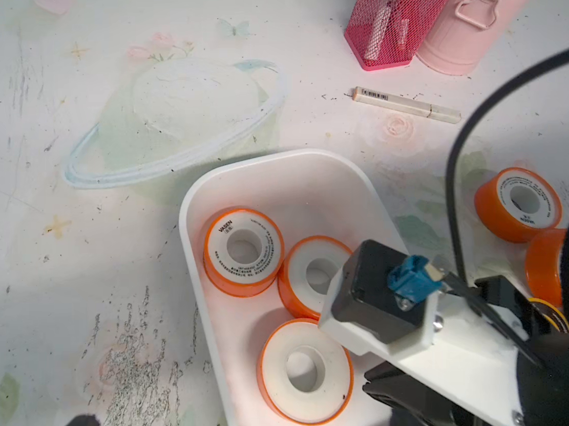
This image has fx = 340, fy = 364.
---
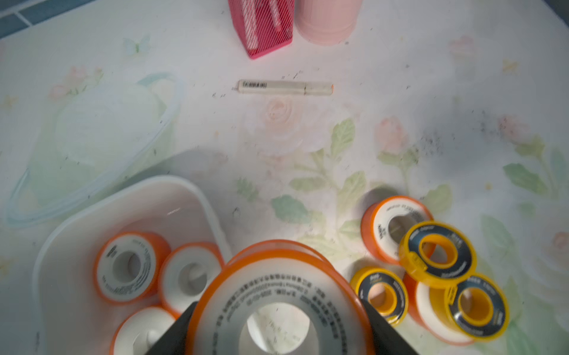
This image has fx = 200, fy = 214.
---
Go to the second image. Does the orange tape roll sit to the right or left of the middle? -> left
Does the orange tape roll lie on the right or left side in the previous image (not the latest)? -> right
